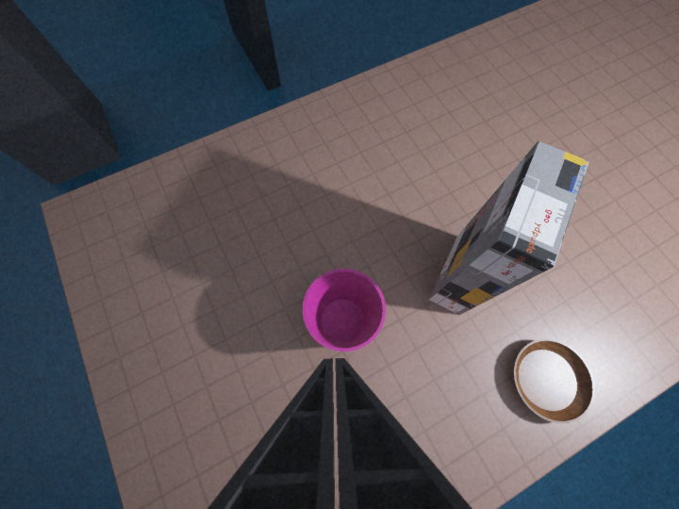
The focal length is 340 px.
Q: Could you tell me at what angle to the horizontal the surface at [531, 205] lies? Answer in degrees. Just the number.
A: 0
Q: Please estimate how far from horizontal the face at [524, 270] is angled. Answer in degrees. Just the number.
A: 90
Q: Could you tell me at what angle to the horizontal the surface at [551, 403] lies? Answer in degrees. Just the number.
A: 0
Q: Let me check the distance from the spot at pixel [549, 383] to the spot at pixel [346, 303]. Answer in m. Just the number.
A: 0.24
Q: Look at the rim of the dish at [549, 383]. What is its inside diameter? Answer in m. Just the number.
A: 0.08
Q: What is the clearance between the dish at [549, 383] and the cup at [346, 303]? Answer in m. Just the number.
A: 0.16
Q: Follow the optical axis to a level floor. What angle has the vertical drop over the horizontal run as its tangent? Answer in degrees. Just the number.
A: 70
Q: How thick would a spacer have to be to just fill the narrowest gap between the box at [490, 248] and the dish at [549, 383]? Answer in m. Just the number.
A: 0.07
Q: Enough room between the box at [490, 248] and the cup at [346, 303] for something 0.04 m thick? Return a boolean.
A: True
